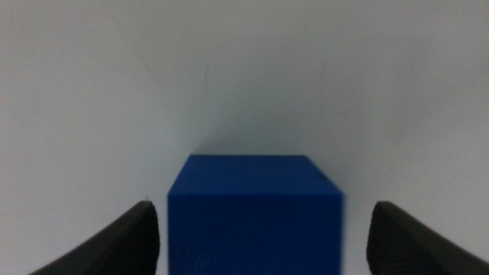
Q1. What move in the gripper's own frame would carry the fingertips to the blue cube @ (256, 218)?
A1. left: 3 millimetres / up: 17 millimetres / back: 19 millimetres

